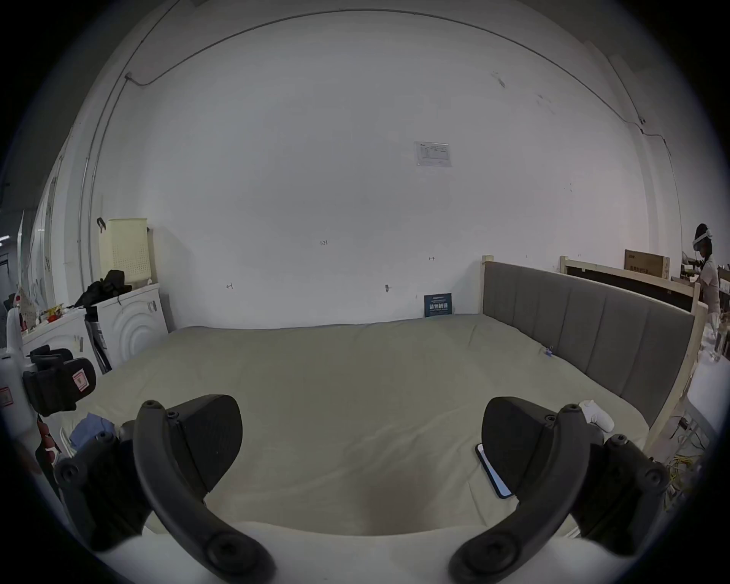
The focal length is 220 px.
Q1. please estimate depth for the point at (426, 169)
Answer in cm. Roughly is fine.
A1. approx. 110 cm

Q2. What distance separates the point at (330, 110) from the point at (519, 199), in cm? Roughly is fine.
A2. approx. 135 cm

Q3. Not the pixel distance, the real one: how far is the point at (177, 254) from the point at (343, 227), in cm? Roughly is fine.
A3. approx. 119 cm

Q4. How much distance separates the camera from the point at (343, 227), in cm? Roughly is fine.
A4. approx. 115 cm

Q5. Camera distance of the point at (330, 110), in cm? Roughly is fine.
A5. approx. 99 cm

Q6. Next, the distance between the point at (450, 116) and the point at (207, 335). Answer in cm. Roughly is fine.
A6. approx. 203 cm

